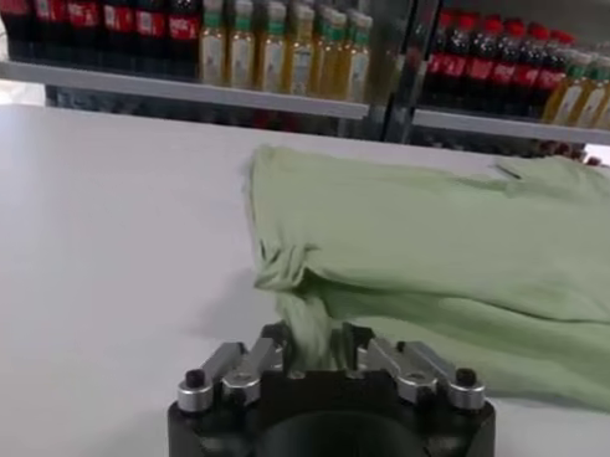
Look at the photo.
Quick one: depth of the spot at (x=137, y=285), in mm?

257 millimeters.

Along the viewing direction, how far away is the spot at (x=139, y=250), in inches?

11.4 inches.

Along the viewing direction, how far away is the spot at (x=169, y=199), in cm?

35.5 centimeters.

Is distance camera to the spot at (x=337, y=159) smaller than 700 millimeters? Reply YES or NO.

YES.

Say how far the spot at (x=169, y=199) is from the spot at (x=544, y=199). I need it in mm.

398 millimeters.

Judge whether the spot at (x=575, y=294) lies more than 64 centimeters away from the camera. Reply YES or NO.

NO.

